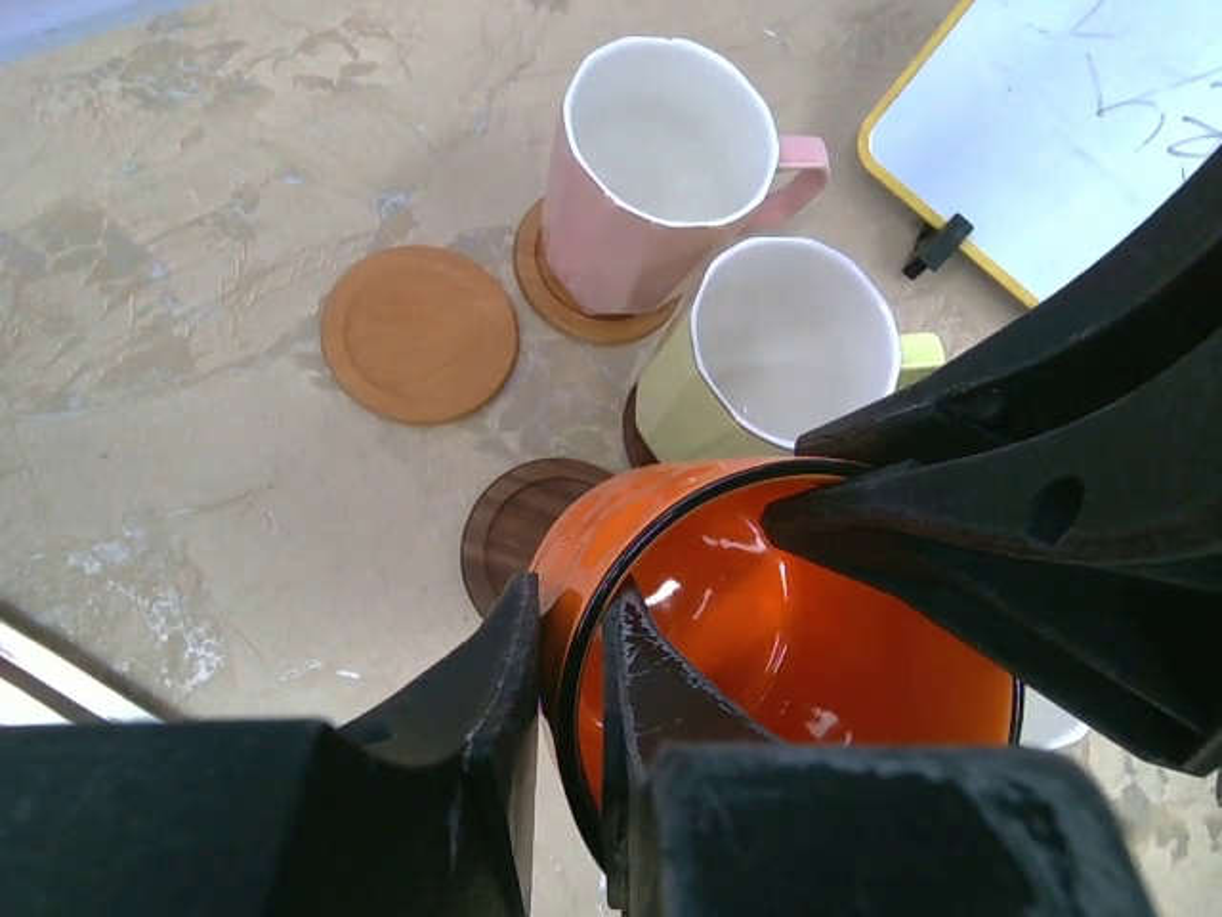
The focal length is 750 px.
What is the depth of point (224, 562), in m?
0.313
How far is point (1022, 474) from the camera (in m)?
0.091
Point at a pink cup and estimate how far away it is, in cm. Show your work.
Location: (669, 151)
Edges: (543, 235), (756, 90)
Size in pixels = sqrt((756 - 543)^2 + (235 - 90)^2) = 258 px
Real size: about 10.4 cm
Depth = focal length * real size / size in pixels = 750 * 10.4 / 258 = 30.2 cm
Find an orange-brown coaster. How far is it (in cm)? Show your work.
Location: (417, 323)
Edges: (321, 335), (516, 335)
Size in pixels = 516 - 321 = 195 px
Real size: about 8.9 cm
Depth = focal length * real size / size in pixels = 750 * 8.9 / 195 = 34.2 cm
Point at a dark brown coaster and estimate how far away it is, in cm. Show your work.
Location: (510, 516)
Edges: (462, 578), (569, 458)
Size in pixels = sqrt((569 - 462)^2 + (578 - 458)^2) = 161 px
Real size: about 7.4 cm
Depth = focal length * real size / size in pixels = 750 * 7.4 / 161 = 34.5 cm
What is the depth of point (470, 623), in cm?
33.1
